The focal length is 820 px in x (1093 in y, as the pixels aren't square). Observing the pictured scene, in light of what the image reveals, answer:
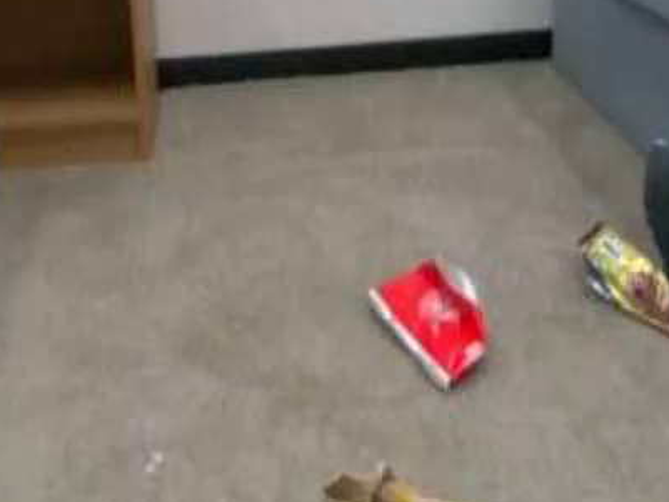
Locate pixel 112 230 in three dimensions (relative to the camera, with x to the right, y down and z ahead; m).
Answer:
(-0.325, -0.023, 1.175)

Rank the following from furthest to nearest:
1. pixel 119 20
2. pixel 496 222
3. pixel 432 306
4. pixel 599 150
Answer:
pixel 119 20 → pixel 599 150 → pixel 496 222 → pixel 432 306

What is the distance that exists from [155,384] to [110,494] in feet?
0.477

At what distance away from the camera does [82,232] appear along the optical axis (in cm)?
117.5

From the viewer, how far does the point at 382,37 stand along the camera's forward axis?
1717 millimetres

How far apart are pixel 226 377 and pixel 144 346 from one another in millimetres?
114

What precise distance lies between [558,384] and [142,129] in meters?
0.772

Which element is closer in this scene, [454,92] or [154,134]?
[154,134]

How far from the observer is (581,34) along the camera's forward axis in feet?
5.205

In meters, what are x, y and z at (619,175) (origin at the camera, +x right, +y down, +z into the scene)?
(0.441, -0.091, 1.310)

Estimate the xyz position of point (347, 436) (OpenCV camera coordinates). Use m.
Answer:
(0.012, 0.137, 0.834)

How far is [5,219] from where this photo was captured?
3.953 feet

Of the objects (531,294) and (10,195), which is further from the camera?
(10,195)

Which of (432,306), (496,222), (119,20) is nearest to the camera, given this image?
(432,306)

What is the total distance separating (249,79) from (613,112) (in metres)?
0.708

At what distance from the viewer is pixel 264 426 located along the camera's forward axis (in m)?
0.841

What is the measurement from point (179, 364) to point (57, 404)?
137 mm

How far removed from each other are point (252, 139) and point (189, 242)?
33.8 cm

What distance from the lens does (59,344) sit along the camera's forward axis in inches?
37.60

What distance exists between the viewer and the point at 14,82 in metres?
1.499

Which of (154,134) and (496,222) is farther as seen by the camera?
(154,134)

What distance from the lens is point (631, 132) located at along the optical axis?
4.579 feet

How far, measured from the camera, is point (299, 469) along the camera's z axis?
795 mm
